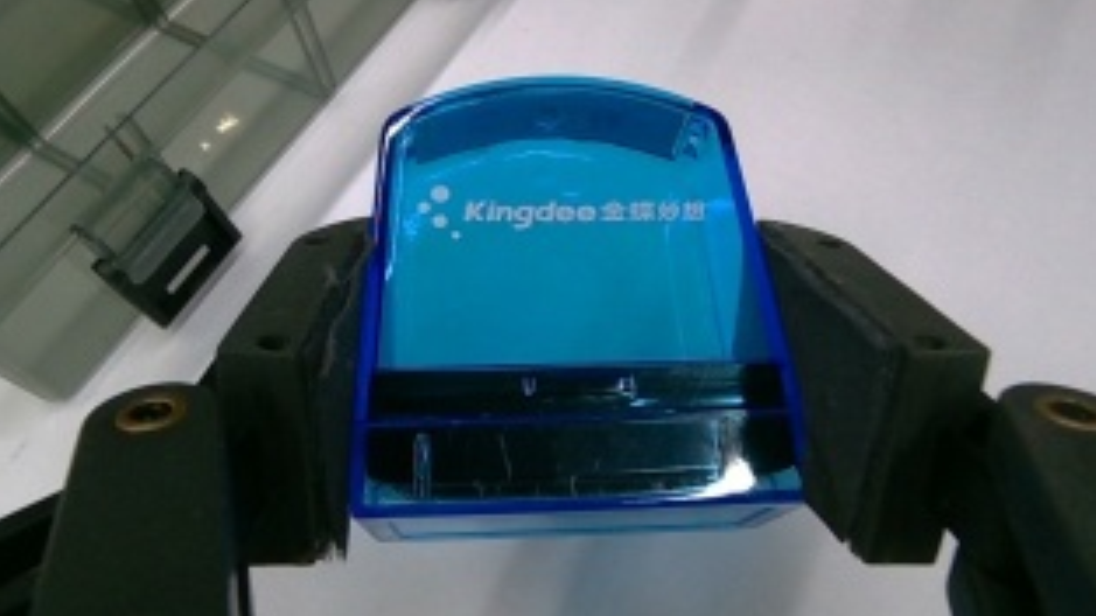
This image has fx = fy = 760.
**Question:** Any idea how wide the small translucent blue case at (579, 393) is in centimeters? No need to be exact.
**Answer:** About 5 centimetres

**Question:** What's the camera depth reading for the small translucent blue case at (579, 393) in centimeters? No need to be exact.
**Answer:** About 9 centimetres

